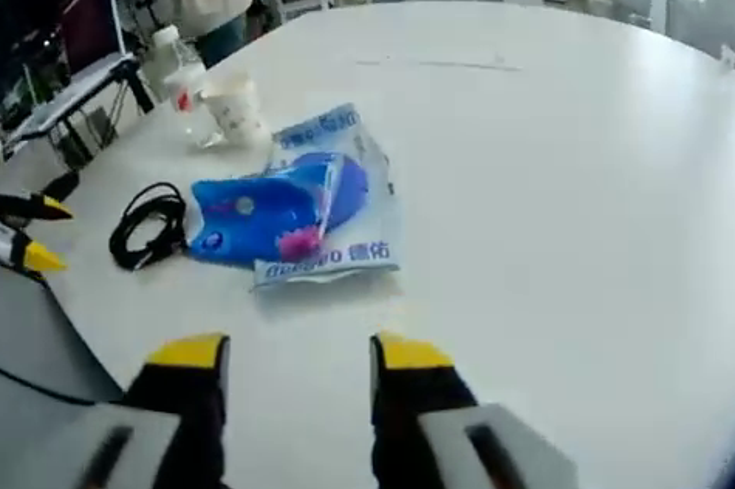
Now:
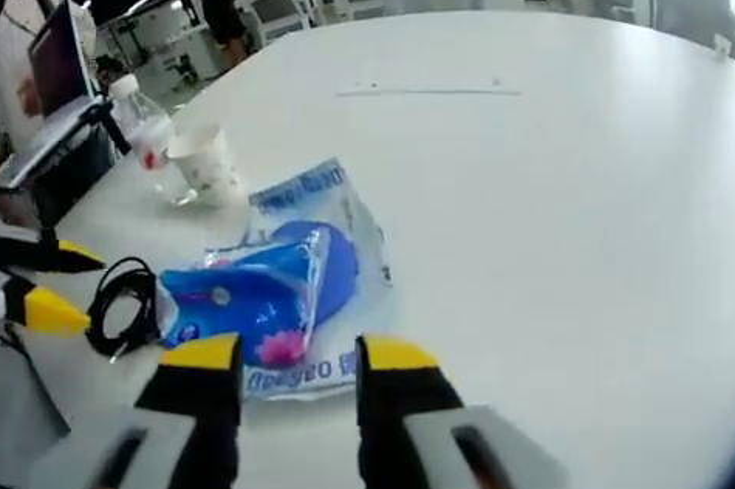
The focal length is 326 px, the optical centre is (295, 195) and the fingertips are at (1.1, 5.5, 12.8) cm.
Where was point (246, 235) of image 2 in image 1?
[269, 164]
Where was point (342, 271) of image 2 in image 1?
[353, 187]
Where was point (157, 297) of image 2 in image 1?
[185, 211]
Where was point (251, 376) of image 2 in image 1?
[269, 267]
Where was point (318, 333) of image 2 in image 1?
[330, 234]
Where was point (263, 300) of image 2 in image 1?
[284, 209]
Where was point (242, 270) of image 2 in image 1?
[267, 179]
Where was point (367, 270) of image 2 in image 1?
[375, 188]
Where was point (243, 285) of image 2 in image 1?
[267, 194]
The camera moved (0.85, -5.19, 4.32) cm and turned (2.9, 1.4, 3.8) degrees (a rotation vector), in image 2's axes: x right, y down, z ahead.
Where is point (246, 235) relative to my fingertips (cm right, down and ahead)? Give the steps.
In image 1: (269, 164)
Lens distortion: small
With the camera's turn undone = (269, 164) rotated by (-2.9, -1.4, -3.8) degrees = (260, 183)
Parallax in y = 183 - 235 = -52 px
Pixels from centre = 183 - 195 = -12 px
Depth = (focal length * move down - pixels from centre * move ahead) / parallax = (326 * (-5.19) - (-12) * 4.32) / (-52) = (-1691.94 - (-51.84)) / (-52) = -1640.1 / (-52) = 31.5 cm
Right of the camera = (x - centre x) * depth / focal length = (246 - 295) * 31.5 / 326 = -4.7 cm
Down from the camera = (y - centre y) * depth / focal length = (235 - 195) * 31.5 / 326 = 3.9 cm
From the fingertips = (right, down, depth) - fingertips = (-4.7, 3.9, 31.5) - (1.1, 5.5, 12.8) = (-5.8, -1.6, 18.7) cm
If I closed now, would that point be between the fingertips? no
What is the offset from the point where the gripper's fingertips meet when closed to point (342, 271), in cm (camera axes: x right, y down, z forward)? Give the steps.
In image 1: (353, 187)
Lens distortion: small
With the camera's turn undone = (353, 187) rotated by (-2.9, -1.4, -3.8) degrees = (345, 200)
Parallax in y = 200 - 271 = -71 px
Pixels from centre = 200 - 195 = 5 px
Depth = (focal length * move down - pixels from centre * move ahead) / parallax = (326 * (-5.19) - 5 * 4.32) / (-71) = (-1691.94 - 21.6) / (-71) = -1713.54 / (-71) = 24.1 cm
Right of the camera: about 3.6 cm
Down from the camera: about 5.8 cm
From the fingertips = (right, down, depth) - fingertips = (3.6, 5.8, 24.1) - (1.1, 5.5, 12.8) = (2.5, 0.3, 11.3) cm
If I closed now, would that point be between the fingertips? no
